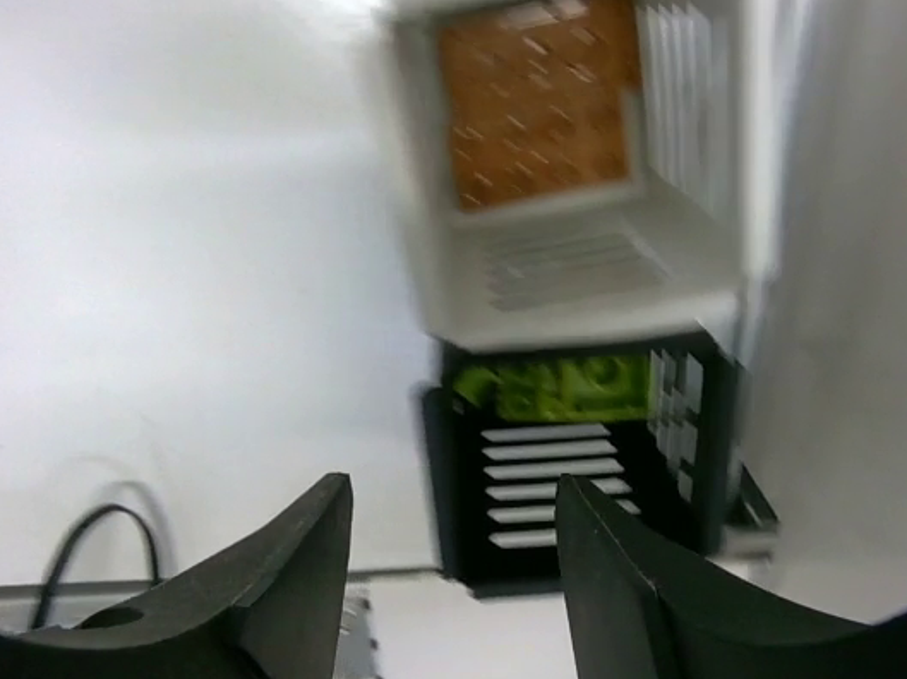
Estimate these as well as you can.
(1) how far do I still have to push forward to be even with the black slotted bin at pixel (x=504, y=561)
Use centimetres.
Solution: 2.0
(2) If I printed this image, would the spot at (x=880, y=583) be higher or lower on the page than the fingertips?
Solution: Lower.
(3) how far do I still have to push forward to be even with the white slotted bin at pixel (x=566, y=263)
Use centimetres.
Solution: 8.2
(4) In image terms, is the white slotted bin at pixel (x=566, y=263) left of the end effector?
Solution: No.
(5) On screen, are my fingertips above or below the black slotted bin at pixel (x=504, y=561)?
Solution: Above.
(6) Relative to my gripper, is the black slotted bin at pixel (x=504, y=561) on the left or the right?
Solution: right
